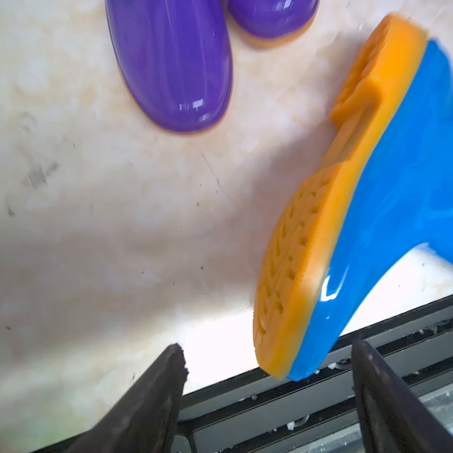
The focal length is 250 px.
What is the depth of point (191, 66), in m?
0.159
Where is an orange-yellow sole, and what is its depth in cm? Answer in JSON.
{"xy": [373, 91], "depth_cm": 14.4}
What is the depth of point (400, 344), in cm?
21.1
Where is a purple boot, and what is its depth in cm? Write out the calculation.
Position in the image: (169, 36)
Opposite edges: (119, 66), (231, 66)
Span in pixels = 231 - 119 = 112 px
Actual span: about 7.5 cm
Distance = focal length * actual span / span in pixels = 250 * 7.5 / 112 = 16.7 cm
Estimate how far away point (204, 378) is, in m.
0.196
